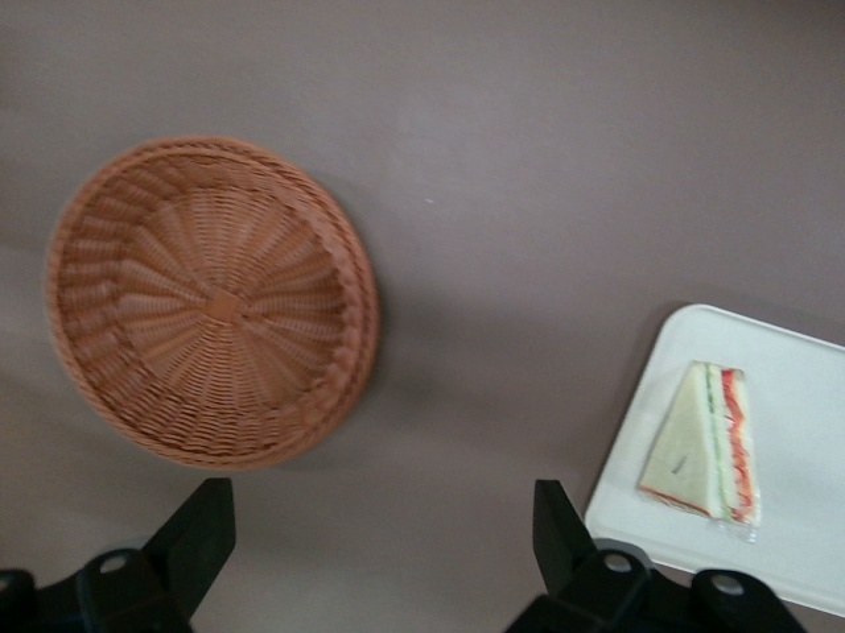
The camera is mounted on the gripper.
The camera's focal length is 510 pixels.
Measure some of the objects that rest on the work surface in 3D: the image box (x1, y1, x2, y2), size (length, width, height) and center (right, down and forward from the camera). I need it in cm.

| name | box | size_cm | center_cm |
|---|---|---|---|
| brown wicker basket | [46, 137, 378, 468] | [28.3, 28.0, 5.5] | [-18.3, -0.8, 46.9] |

